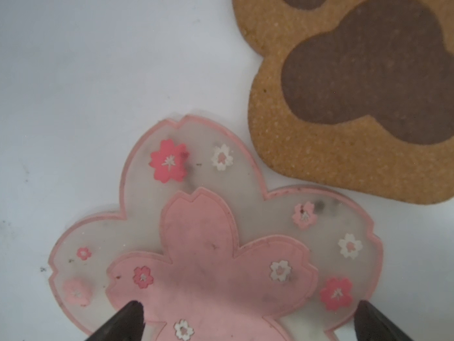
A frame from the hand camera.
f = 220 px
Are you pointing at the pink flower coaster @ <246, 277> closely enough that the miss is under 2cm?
Yes.

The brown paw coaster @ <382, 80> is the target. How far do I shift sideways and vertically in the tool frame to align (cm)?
Right by 5cm, up by 9cm.

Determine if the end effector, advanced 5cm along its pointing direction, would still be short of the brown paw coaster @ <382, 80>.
No.

